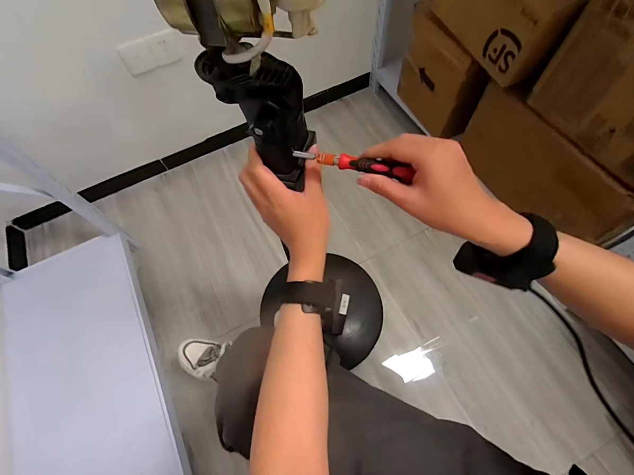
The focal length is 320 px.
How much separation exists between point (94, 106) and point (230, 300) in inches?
34.99

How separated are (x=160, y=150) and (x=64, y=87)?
1.179 ft

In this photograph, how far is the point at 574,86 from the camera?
0.735 metres

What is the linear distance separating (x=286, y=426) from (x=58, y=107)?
4.467ft

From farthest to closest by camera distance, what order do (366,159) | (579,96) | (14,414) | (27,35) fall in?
(27,35) > (14,414) > (579,96) > (366,159)

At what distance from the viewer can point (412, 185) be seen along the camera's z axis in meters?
0.310

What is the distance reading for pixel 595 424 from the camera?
919 millimetres

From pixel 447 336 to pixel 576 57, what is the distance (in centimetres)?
82.0

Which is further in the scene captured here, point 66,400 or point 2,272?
point 2,272

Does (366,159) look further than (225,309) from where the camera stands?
No

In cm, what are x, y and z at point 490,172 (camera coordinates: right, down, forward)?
(55.7, -20.8, 101.5)

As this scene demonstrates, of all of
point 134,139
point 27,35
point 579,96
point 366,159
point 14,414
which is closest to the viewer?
point 366,159

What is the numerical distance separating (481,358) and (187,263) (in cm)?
107.9

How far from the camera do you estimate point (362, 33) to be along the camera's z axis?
1342 mm

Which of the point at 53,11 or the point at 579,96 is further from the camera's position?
the point at 53,11

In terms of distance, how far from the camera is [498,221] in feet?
0.980

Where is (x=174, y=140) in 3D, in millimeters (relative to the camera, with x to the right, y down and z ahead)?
(-607, -414, 1346)

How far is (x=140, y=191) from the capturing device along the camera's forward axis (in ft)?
4.569

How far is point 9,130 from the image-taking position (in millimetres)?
1052

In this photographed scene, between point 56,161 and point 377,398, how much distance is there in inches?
54.40

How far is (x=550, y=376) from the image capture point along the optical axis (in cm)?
99.7

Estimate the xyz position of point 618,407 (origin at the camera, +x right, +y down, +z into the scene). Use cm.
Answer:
(87.1, 49.1, 91.5)

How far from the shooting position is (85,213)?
1.026 meters
